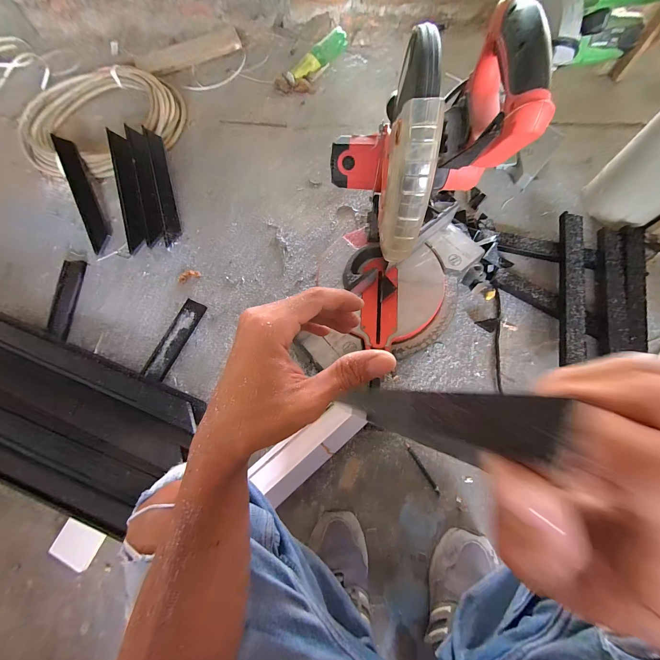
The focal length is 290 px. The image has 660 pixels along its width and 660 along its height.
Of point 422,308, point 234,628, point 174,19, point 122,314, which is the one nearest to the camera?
point 234,628

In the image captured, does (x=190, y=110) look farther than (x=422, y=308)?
Yes

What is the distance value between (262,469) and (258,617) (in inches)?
10.59

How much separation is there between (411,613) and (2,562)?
755mm

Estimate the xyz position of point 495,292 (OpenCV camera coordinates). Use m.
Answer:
(0.378, -0.085, 0.656)

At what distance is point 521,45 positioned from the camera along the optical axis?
26.4 centimetres

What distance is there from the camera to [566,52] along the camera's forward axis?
53.7cm

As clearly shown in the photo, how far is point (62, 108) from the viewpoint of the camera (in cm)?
81.1

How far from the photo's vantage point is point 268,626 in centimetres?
26.2

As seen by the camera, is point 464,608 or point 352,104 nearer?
point 464,608

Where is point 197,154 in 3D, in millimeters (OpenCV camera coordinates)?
(-365, -484, 791)

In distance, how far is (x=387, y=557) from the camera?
51.5cm

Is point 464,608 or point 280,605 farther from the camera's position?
point 464,608

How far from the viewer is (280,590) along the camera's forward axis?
10.80 inches

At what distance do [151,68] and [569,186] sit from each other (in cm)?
127.4

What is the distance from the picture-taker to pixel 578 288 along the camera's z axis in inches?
24.27

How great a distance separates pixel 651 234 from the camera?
64.8 cm

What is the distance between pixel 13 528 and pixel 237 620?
65.3 centimetres

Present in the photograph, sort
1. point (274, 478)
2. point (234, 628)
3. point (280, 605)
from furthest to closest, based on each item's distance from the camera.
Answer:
point (274, 478) > point (280, 605) > point (234, 628)

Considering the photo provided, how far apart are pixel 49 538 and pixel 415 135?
2.864ft

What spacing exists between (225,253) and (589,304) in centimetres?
83.3

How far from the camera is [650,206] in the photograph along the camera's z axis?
619 millimetres

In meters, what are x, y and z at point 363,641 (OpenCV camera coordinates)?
(0.043, 0.406, 0.374)
